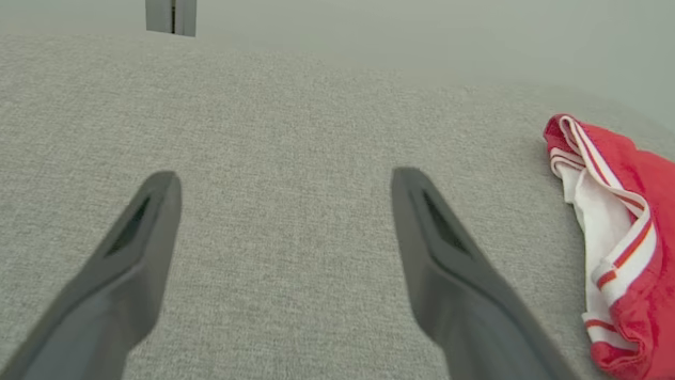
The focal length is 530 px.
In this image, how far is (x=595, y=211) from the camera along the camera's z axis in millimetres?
319

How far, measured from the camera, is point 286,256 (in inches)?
10.18

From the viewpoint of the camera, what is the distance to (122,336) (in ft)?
0.256

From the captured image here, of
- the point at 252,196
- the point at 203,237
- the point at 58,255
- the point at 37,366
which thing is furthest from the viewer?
the point at 252,196

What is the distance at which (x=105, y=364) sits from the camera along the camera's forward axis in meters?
0.071

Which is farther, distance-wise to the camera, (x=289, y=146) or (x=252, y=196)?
(x=289, y=146)

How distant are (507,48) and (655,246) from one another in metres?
0.574

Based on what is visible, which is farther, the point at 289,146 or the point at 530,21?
the point at 530,21

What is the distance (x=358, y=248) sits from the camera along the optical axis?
274 mm

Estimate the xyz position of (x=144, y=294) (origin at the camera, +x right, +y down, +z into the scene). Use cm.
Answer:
(-3.1, 1.7, 8.3)

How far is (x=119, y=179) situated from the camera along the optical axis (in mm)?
271

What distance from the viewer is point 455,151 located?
0.367 meters

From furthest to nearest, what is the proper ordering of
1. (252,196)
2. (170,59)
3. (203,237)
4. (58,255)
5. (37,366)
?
(170,59), (252,196), (203,237), (58,255), (37,366)

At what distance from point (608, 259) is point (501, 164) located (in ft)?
0.359

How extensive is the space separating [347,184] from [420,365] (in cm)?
11.3

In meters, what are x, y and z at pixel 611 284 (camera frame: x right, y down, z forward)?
(0.119, 0.041, 0.253)

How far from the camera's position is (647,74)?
2.745 feet

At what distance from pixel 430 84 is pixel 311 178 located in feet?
0.646

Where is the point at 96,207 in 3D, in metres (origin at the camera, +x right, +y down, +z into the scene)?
(-0.120, 0.009, 0.254)

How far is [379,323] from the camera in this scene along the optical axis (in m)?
0.243

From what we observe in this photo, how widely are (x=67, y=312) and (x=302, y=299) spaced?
175 mm

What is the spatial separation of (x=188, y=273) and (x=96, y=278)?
0.536ft
